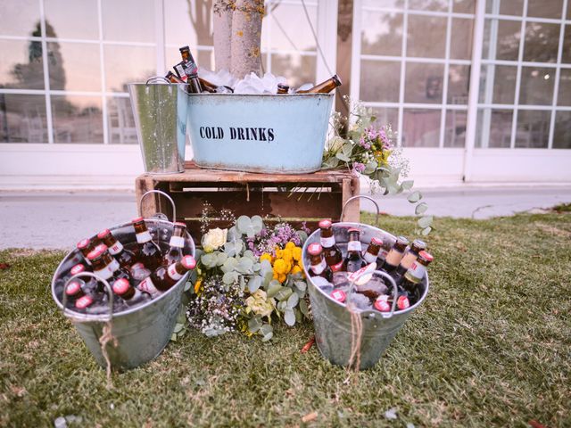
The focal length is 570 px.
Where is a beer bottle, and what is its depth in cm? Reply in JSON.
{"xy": [167, 275], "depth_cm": 119.1}
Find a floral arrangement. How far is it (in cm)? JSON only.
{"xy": [373, 158], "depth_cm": 144.8}
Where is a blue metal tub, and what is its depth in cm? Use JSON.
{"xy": [260, 131], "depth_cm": 133.4}
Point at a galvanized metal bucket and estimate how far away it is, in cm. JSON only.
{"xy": [132, 321], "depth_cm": 110.3}
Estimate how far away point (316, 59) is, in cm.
279.8
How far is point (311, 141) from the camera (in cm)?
135.3
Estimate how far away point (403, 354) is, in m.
1.264
